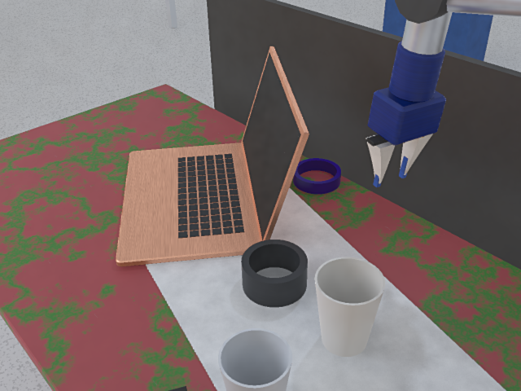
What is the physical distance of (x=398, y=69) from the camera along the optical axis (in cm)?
70.0

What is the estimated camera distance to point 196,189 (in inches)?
41.94

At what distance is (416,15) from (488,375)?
455mm

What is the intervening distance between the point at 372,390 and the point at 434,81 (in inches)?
15.38

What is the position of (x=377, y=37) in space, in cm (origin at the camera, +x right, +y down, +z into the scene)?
(23.1, -31.3, 112.5)

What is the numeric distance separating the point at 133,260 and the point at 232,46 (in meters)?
0.780

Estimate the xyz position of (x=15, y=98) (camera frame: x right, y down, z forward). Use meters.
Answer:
(-1.274, -0.502, 2.960)

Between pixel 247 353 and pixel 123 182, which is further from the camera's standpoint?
pixel 123 182

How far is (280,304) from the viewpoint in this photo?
32.55 inches

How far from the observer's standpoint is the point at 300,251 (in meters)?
0.859

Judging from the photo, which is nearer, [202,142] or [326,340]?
[326,340]

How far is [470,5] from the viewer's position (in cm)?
60.3

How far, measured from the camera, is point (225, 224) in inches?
38.38

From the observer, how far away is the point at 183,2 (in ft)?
14.216

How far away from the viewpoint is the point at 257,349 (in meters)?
0.678

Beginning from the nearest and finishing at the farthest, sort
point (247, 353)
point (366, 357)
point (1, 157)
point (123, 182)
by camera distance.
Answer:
point (247, 353)
point (366, 357)
point (123, 182)
point (1, 157)

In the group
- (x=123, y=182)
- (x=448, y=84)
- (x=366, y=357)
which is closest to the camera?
(x=366, y=357)

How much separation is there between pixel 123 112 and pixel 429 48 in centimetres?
88.4

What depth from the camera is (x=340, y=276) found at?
0.763 meters

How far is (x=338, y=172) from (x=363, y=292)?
37.0cm

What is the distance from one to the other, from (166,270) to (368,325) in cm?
34.2

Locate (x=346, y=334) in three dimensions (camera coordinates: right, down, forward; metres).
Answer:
(0.109, 0.176, 0.720)
